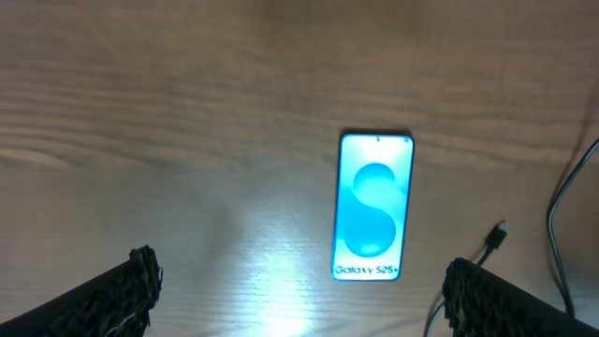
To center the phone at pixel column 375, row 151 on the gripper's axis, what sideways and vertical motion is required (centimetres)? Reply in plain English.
To center the phone at pixel column 375, row 151 on the tool axis, the gripper moves 7.3 centimetres right and 4.5 centimetres down.
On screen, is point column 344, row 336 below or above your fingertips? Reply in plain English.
In the 2D image, point column 344, row 336 is below the fingertips.
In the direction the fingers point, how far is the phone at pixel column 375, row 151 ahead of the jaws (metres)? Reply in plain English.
The forward offset of the phone at pixel column 375, row 151 from the gripper's fingertips along the approach axis is 0.208 metres.
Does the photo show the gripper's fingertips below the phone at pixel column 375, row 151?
Yes.
